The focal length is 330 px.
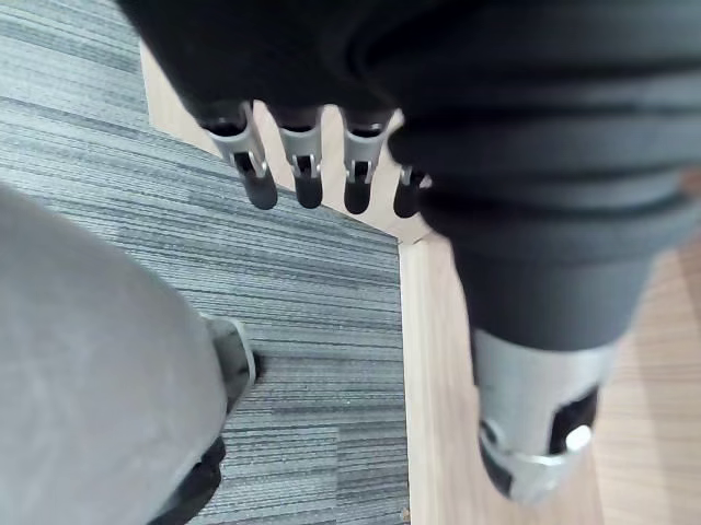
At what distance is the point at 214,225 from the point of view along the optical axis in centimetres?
49.5

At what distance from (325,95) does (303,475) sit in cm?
49.5

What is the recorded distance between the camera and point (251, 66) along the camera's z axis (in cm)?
6.2

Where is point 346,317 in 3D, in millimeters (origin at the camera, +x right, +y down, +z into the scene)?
(-21, 75, 541)

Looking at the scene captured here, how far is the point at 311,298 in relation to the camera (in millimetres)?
524

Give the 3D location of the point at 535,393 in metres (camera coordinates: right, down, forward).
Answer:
(0.026, 0.018, 0.048)

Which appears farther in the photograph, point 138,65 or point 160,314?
point 138,65

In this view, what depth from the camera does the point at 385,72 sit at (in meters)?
0.049

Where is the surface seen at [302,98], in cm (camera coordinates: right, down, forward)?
(-1.2, -3.6, 7.0)

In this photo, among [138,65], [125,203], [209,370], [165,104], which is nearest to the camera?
[209,370]

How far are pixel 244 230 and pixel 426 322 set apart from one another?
324 mm

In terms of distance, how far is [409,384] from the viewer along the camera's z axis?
1.780ft

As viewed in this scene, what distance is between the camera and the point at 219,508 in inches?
15.71

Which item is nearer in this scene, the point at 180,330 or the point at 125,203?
the point at 180,330

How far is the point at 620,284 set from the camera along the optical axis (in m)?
0.041

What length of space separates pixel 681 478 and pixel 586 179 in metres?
0.685

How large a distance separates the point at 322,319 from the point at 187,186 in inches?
11.24

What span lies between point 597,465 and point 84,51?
3.462 ft

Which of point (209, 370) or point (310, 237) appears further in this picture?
point (310, 237)

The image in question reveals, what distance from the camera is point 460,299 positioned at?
0.568 m

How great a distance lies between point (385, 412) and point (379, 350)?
96mm

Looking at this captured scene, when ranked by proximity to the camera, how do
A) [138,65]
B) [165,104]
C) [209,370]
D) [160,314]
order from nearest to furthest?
[160,314], [209,370], [165,104], [138,65]

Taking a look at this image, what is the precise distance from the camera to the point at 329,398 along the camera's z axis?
19.29 inches
